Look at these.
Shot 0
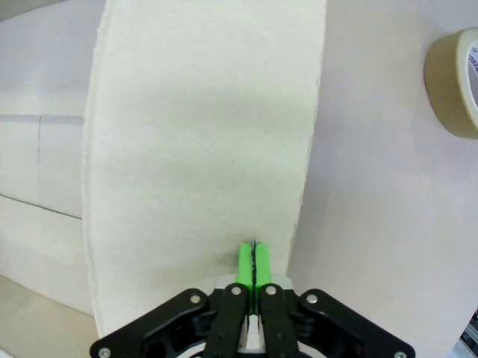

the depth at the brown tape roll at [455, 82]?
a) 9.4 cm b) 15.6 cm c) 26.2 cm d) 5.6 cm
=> b
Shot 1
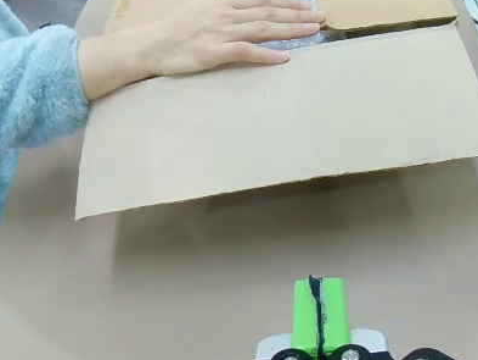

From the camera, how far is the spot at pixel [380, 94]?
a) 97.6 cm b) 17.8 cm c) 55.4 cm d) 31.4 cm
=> d
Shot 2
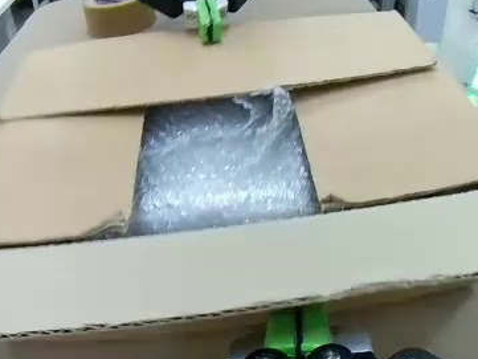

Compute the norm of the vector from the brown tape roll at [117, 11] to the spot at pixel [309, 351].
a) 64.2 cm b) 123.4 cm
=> a
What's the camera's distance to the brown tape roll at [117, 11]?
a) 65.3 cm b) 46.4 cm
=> a
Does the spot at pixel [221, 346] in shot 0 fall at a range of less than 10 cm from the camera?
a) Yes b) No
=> a
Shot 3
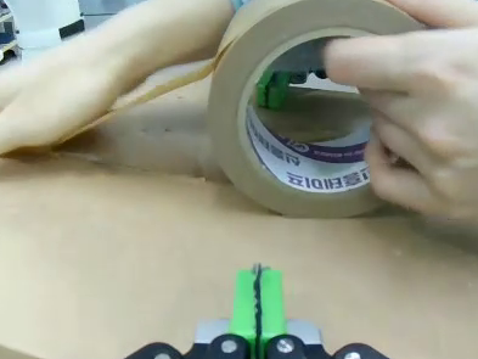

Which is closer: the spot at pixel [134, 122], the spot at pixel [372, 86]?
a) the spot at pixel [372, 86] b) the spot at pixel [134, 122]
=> a
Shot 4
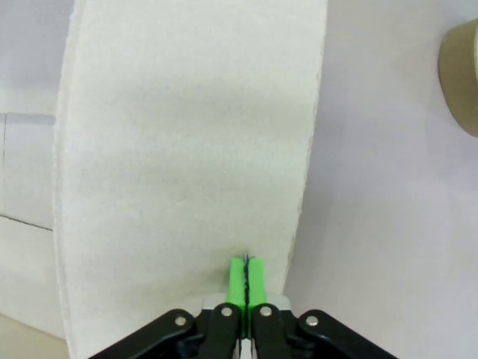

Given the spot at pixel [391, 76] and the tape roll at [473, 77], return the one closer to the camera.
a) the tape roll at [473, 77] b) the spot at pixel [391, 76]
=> a
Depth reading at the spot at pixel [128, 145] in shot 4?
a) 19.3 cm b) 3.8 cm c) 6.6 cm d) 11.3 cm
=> d
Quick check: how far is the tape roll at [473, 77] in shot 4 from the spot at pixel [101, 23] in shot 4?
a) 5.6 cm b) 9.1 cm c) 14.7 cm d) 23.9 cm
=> d
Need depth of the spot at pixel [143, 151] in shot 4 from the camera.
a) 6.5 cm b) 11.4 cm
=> b
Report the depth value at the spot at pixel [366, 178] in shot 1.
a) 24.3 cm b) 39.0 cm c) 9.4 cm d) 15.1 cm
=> b
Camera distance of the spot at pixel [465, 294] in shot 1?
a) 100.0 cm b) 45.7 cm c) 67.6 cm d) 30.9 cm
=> d
